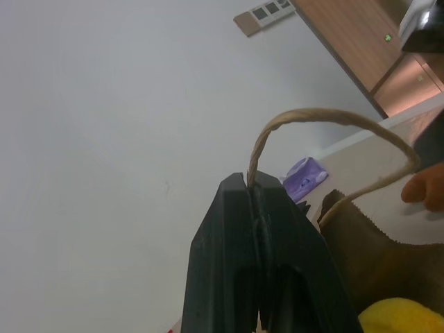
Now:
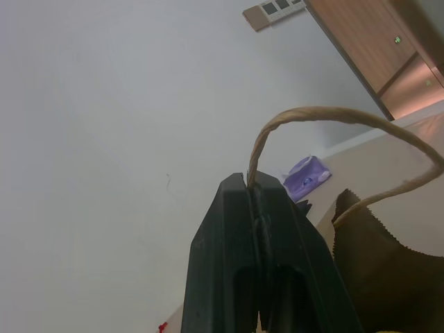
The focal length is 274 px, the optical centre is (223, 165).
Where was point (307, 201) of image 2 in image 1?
[306, 202]
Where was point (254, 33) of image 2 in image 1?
[246, 38]
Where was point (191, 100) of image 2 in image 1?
[186, 108]
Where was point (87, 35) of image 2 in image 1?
[81, 48]
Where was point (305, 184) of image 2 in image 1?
[303, 185]
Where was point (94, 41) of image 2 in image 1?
[88, 53]
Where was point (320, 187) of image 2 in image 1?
[317, 188]
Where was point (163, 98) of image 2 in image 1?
[159, 107]
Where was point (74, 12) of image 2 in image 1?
[67, 26]
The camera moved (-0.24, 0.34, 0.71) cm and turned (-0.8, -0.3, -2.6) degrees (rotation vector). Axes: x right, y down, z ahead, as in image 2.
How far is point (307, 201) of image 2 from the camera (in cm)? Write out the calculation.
In image 1: (306, 202)
Lens distortion: small
Without the rotation = (306, 202) rotated by (0.8, 0.3, 2.6) degrees = (306, 202)
Disparity in x = 306 - 307 = -1 px, too small to triangulate
Depth by eye ≈ 64.5 cm
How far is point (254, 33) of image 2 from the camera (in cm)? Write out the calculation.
In image 1: (246, 38)
Lens distortion: small
Without the rotation = (246, 38) rotated by (0.8, 0.3, 2.6) degrees = (253, 34)
Disparity in x = 253 - 254 = -1 px, too small to triangulate
Depth by eye ≈ 99.0 cm
